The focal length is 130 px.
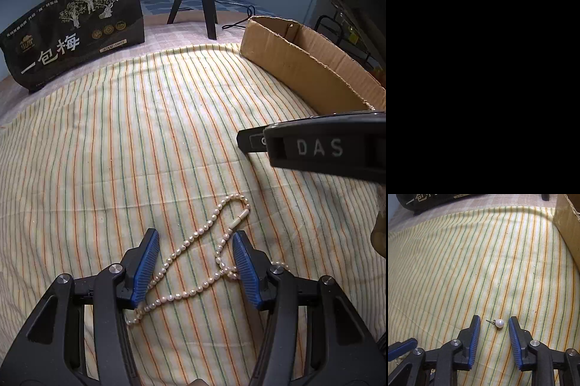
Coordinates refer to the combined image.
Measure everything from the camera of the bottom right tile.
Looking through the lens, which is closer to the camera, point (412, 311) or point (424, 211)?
point (412, 311)

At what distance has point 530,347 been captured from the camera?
7.5 cm

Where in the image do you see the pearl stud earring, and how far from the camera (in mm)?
(499, 324), 121 mm

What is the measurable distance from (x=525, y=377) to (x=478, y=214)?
0.782ft

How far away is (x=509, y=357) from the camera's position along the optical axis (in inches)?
4.34

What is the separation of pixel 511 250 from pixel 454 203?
19.7 cm

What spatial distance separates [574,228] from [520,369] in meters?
0.127

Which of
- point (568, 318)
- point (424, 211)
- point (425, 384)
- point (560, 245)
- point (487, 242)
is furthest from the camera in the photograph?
point (424, 211)

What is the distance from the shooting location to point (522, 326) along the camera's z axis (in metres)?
0.117

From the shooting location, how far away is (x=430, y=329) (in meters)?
0.145

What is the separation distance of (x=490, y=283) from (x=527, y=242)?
70mm

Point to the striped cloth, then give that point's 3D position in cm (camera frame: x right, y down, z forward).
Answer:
(451, 266), at (-4.5, -3.1, 16.7)

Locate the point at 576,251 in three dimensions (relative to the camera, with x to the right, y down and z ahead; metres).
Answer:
(0.096, -0.040, 0.102)

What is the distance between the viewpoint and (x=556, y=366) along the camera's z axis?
0.201ft

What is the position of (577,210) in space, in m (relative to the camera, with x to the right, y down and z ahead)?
(0.129, -0.112, 0.114)

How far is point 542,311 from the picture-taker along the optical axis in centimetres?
11.6

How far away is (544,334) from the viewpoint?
0.108 m

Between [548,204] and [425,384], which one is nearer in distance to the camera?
[425,384]

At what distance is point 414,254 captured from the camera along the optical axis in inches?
7.92
